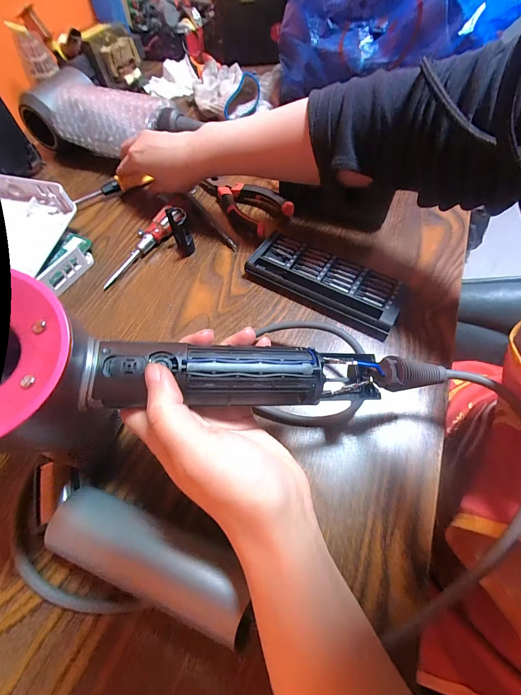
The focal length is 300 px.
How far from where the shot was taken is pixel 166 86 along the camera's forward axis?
1.811 ft

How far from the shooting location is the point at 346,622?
0.447 feet

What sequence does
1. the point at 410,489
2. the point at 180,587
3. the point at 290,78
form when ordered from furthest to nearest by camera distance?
the point at 290,78
the point at 410,489
the point at 180,587

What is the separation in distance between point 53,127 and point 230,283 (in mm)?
348

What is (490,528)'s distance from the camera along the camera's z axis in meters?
0.19

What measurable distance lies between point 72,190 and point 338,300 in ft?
1.31

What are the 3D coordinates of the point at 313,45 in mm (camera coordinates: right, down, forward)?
(68, -387, 382)

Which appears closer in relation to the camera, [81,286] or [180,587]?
[180,587]

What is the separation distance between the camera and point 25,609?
0.18 metres

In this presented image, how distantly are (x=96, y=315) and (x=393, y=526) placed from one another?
306mm

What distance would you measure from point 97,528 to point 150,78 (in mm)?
721

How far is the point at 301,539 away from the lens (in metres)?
0.13

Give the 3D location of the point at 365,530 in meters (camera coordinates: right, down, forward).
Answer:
(0.070, 0.122, 0.198)

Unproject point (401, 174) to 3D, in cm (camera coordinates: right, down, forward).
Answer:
(11.8, -14.5, 25.0)

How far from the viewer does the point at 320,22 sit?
0.36 meters

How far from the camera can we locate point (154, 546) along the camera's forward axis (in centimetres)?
16.6

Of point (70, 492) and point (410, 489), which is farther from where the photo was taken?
point (410, 489)

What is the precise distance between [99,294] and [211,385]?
224 millimetres

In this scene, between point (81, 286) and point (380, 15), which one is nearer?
point (81, 286)

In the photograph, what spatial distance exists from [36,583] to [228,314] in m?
0.23

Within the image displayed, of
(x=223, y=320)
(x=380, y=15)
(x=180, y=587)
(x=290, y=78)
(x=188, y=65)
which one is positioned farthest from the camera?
(x=188, y=65)

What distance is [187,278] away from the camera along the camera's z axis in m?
0.32

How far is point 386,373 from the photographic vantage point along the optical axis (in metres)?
0.18
